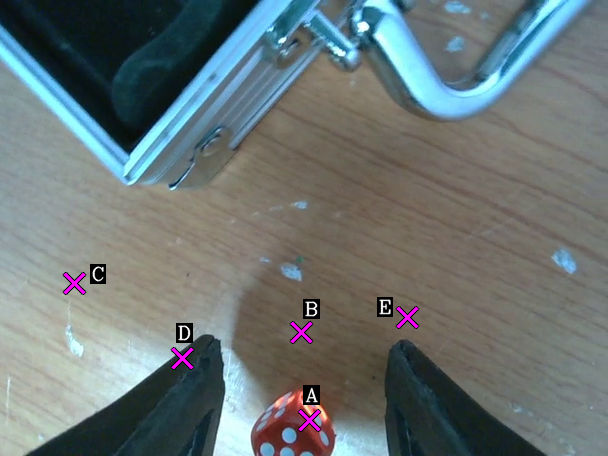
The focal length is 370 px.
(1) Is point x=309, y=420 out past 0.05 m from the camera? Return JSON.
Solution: {"result": true}
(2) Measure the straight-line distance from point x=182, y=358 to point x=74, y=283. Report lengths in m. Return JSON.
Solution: {"result_m": 0.059}
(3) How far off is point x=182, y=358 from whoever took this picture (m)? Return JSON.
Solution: {"result_m": 0.076}
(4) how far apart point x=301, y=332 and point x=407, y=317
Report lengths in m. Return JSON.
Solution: {"result_m": 0.028}
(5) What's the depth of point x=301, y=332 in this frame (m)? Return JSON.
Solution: {"result_m": 0.102}
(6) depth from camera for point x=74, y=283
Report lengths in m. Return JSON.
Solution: {"result_m": 0.113}
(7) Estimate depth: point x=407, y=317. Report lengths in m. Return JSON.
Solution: {"result_m": 0.097}
